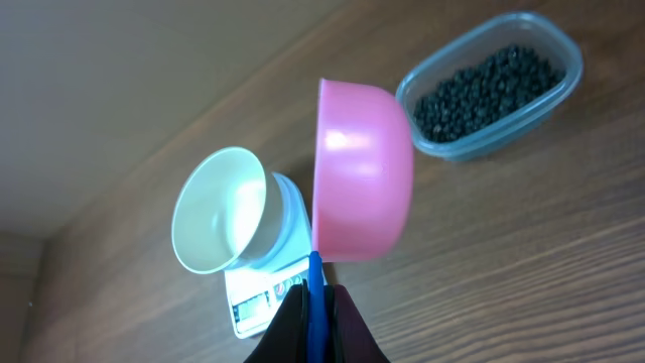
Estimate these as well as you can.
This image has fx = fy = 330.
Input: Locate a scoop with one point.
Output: (364, 172)
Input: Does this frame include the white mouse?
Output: no
